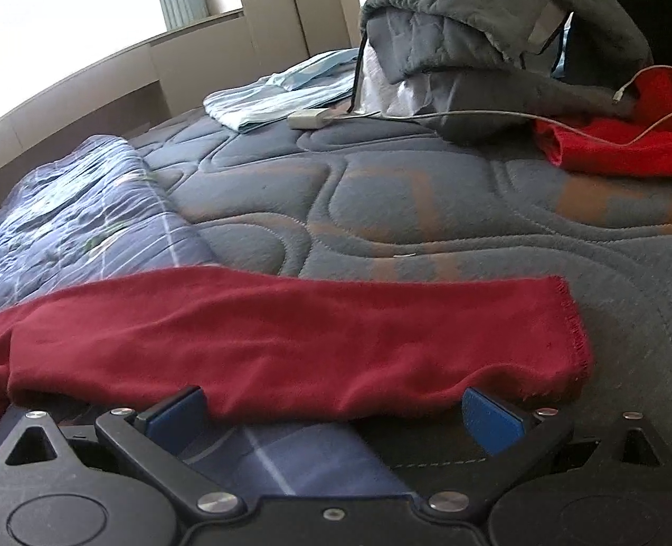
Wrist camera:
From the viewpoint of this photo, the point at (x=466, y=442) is 14.4 cm away.
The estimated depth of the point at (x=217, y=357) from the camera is 17.6 cm.
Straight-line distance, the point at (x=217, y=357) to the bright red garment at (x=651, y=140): 43.2 cm.
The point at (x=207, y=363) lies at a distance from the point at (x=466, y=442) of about 12.0 cm.
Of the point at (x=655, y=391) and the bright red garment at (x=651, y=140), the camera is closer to the point at (x=655, y=391).
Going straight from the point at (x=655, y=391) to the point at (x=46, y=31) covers 251.0 cm.
